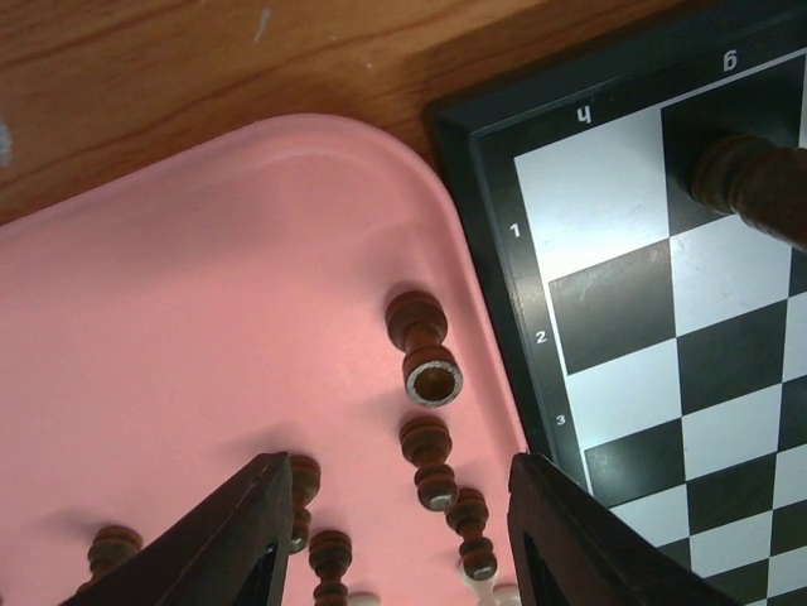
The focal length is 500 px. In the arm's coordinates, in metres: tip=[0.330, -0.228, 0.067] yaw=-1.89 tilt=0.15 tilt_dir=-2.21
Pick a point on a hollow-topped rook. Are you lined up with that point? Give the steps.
Hollow-topped rook: pixel (434, 366)
Spot straight below the gripper: (376, 344)
Error right in the image ≈ 0.010 m
Error up in the image ≈ 0.012 m (measured in the arm's xy plane; from this camera angle, the point appears below the landing spot)
Image right, in the arm's axes = (cos(yaw), sin(yaw)) = (cos(-1.89), sin(-1.89)) = (-0.314, -0.949)
Image up, in the arm's axes = (-sin(yaw), cos(yaw)) = (0.949, -0.314)
Move = error right * image right + error up * image up = 0.010 * (-0.314, -0.949) + 0.012 * (0.949, -0.314) = (0.008, -0.013) m
Goal = tip + move = (0.330, -0.228) + (0.008, -0.013) = (0.338, -0.241) m
Length of the move = sqrt(0.008^2 + (-0.013)^2) = 0.015 m
Lined up (within 0.02 m)? 0.015 < 0.02, so yes
